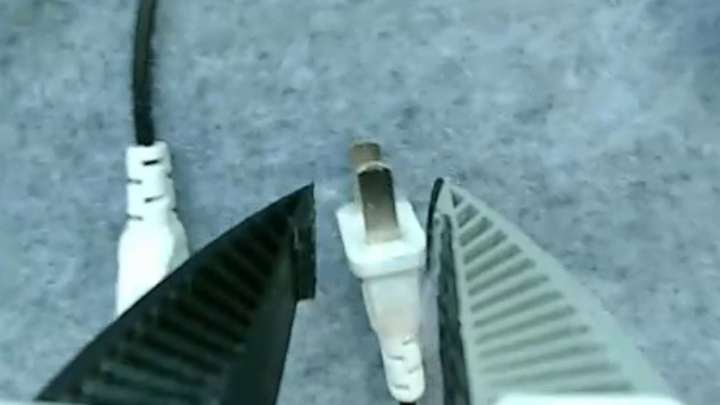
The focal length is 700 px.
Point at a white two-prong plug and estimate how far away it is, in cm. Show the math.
Pixel: (155, 240)
Edges: (124, 227), (182, 229)
Apparent size = √((182 − 124)² + (229 − 227)²) = 58 px
Physical size ≈ 1.1 cm
Depth = focal length × physical size ÷ apparent size = 700 × 1.1 ÷ 58 = 13.3 cm
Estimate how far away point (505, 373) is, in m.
0.083
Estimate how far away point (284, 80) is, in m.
0.138
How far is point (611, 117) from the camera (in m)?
0.132
